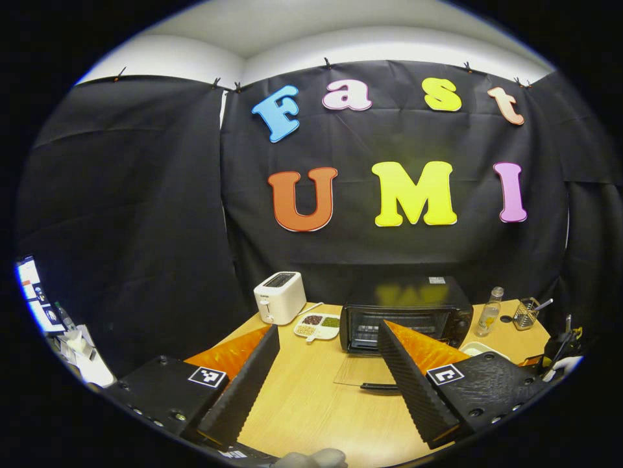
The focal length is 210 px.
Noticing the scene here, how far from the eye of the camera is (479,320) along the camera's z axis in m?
0.402

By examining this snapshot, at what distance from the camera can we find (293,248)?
34.30 inches

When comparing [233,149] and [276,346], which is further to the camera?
[233,149]

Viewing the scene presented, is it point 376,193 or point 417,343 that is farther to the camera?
point 376,193

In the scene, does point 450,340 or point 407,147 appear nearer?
point 450,340

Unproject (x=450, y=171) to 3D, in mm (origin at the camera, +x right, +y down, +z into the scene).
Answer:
(540, -285, 653)

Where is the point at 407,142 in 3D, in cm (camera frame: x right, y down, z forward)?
(37.5, -41.9, 69.1)

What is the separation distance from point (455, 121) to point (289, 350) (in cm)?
115.1

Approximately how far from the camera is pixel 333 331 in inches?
22.35

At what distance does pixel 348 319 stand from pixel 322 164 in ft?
2.189

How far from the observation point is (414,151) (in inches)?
27.18

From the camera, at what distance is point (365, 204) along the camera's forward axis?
0.777 m

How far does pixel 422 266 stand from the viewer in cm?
70.2

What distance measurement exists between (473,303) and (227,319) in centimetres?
114.3

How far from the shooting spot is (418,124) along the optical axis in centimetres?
65.8

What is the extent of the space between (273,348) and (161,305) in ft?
2.708

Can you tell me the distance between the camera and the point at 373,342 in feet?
1.503

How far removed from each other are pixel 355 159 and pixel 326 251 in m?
0.437

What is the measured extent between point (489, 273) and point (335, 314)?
26.46 inches

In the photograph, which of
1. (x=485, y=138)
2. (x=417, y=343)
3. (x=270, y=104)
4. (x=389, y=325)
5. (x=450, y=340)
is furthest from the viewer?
(x=270, y=104)

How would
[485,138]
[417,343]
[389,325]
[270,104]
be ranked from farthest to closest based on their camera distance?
[270,104] → [485,138] → [389,325] → [417,343]

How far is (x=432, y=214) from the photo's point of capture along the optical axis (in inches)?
27.38

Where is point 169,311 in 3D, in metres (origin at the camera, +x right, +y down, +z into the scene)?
(-0.610, 0.360, 0.664)
